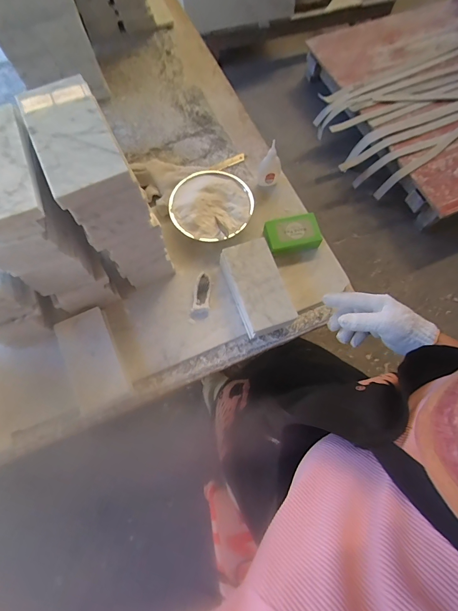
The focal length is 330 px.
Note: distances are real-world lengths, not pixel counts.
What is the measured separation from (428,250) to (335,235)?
1.369 feet

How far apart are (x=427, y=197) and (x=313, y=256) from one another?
1.081m

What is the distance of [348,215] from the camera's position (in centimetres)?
156.2

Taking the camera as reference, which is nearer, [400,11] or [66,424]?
[66,424]

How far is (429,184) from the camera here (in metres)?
1.369

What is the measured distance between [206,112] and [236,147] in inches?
4.57

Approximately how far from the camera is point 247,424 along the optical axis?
22.65 inches

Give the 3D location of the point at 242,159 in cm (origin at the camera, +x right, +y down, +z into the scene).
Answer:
(2.9, -30.8, 68.7)

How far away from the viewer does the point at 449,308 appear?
1.374 meters

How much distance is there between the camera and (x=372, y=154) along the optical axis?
150.3 centimetres

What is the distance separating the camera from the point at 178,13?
87.4 cm

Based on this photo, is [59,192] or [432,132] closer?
[59,192]

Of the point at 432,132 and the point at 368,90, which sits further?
the point at 368,90

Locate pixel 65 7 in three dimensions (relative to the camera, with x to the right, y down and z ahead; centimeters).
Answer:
(-28.0, -51.0, 55.7)

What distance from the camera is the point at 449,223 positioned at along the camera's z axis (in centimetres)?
144.9

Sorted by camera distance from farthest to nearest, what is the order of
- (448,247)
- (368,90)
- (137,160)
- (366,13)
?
(366,13) → (368,90) → (448,247) → (137,160)

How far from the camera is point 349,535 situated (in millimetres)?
200

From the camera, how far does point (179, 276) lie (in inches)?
23.11

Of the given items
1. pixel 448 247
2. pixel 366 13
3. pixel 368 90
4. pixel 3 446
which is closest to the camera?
pixel 3 446

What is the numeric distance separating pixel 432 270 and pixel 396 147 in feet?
1.898

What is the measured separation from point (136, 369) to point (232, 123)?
582mm

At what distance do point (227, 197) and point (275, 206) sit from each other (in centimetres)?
10.0

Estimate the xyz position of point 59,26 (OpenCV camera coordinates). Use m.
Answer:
(-0.299, -0.491, 0.573)
